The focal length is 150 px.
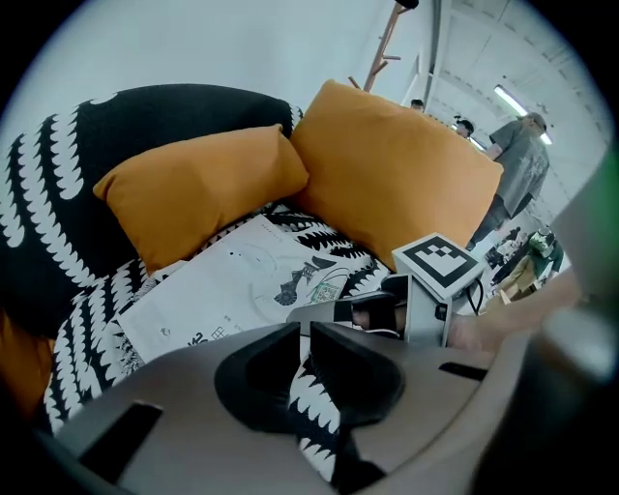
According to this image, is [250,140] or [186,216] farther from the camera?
[250,140]

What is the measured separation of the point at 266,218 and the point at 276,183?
6.5 centimetres

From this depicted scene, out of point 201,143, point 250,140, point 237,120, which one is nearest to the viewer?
point 201,143

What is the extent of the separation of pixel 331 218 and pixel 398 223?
0.14m

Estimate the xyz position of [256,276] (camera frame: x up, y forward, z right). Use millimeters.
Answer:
(-38, 187, -70)

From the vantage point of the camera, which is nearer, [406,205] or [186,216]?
[186,216]

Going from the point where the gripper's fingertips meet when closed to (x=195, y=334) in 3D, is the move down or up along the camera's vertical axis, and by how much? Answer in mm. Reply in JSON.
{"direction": "down", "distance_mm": 38}

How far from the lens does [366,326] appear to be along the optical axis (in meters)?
0.11

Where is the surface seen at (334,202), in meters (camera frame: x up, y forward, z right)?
(0.096, 0.299, 0.053)

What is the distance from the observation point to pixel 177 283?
13.7cm

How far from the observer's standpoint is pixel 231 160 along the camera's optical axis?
0.567 feet

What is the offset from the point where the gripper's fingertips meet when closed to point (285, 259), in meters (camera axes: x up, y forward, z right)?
(0.036, 0.104, -0.043)

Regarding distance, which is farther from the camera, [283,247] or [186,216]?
[283,247]

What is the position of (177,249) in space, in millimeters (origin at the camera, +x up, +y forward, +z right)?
(-3, 153, -172)

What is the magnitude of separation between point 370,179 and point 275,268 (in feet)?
0.78

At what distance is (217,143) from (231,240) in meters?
0.14

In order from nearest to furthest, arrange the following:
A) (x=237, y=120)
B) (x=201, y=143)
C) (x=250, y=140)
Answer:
(x=201, y=143)
(x=250, y=140)
(x=237, y=120)

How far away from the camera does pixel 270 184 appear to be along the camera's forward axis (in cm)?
23.2

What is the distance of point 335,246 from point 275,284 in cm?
15.0

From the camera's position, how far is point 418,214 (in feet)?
0.78

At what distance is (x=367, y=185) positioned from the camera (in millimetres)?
260

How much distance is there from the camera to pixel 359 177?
26.1 cm

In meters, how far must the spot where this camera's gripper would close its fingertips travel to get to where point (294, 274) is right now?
0.10

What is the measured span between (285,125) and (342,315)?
1.497ft

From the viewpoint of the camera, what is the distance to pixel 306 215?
13.23 inches

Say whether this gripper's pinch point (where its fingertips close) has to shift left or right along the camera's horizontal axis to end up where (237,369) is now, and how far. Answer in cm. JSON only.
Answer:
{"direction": "left", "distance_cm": 3.7}

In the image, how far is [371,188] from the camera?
0.26 meters
